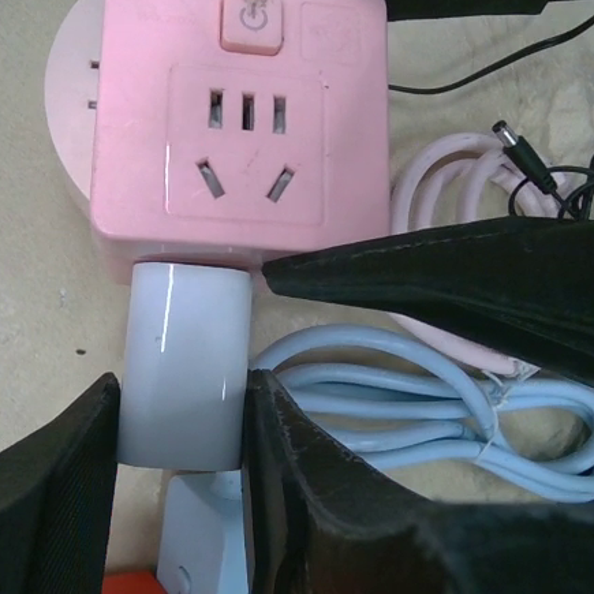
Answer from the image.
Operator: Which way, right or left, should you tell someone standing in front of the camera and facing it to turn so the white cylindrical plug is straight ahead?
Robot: right
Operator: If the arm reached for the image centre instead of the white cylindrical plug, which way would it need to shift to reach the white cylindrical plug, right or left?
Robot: left
